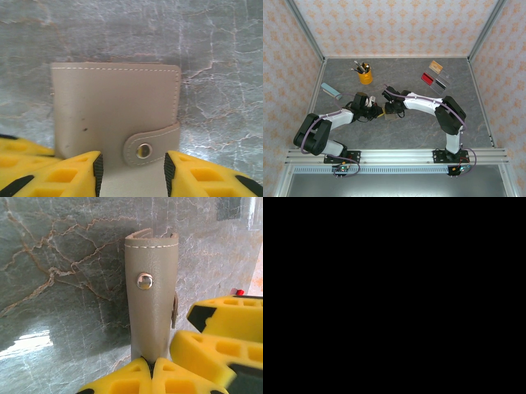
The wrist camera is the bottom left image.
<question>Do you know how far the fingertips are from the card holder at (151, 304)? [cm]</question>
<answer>That's about 3.4 centimeters.</answer>
